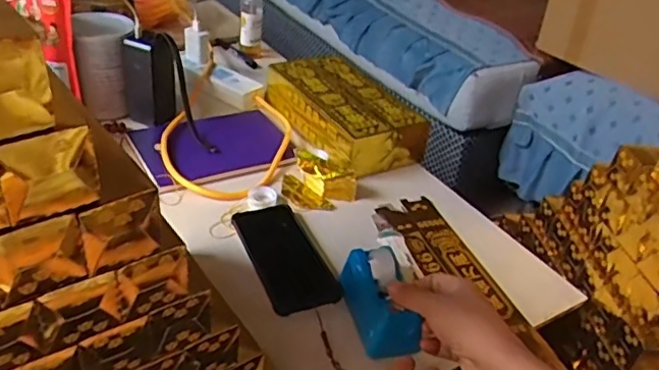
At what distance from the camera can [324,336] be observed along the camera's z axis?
585 mm

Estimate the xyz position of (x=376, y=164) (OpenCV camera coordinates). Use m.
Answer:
(0.067, -0.029, 0.849)

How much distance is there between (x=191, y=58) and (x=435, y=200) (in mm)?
493

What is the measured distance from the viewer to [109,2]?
2.919ft

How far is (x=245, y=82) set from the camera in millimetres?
981

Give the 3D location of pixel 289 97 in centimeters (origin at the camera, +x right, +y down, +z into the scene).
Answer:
(-6.2, -13.7, 92.4)

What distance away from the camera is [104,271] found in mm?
320

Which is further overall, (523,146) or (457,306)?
(523,146)

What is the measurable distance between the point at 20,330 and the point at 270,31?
6.367ft

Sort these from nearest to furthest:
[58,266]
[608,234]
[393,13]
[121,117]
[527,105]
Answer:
1. [58,266]
2. [608,234]
3. [121,117]
4. [527,105]
5. [393,13]

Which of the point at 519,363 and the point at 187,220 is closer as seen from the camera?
the point at 519,363

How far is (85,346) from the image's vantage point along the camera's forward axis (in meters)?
0.340

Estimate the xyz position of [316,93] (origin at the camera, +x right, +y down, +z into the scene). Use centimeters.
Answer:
(-2.0, -13.8, 89.1)

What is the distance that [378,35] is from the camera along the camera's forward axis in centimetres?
170.0

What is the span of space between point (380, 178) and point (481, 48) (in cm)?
79.6

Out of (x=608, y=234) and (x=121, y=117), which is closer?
(x=608, y=234)

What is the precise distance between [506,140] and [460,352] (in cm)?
120.0

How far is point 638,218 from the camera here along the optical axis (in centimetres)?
63.4

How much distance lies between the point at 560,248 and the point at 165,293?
0.564 m

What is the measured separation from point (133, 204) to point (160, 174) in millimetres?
470

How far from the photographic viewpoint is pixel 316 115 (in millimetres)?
861

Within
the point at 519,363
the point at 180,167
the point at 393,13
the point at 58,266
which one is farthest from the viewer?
the point at 393,13

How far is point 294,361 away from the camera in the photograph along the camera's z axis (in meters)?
0.569
